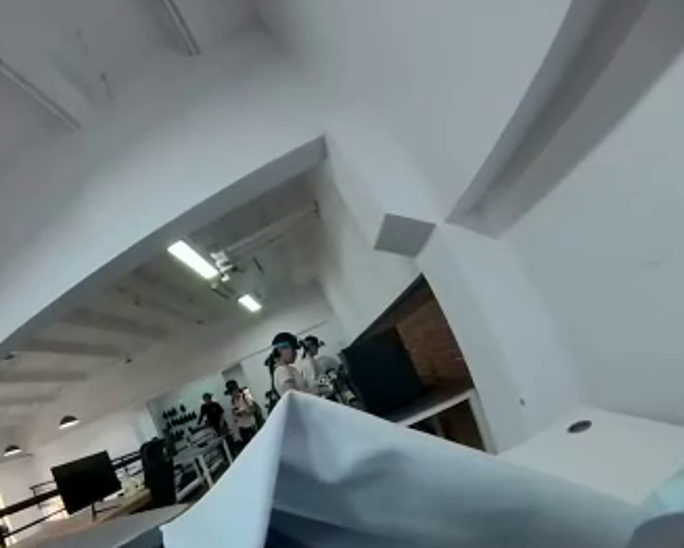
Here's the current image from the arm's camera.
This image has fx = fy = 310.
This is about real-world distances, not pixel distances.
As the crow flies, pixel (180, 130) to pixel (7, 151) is 5 feet.
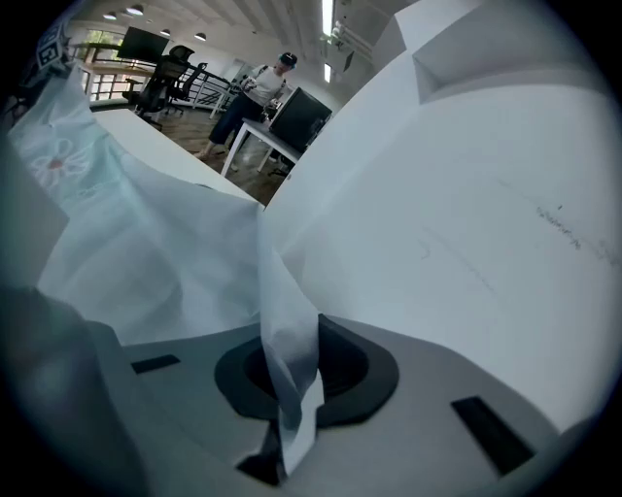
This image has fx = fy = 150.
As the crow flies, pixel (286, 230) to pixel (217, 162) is 6 feet.
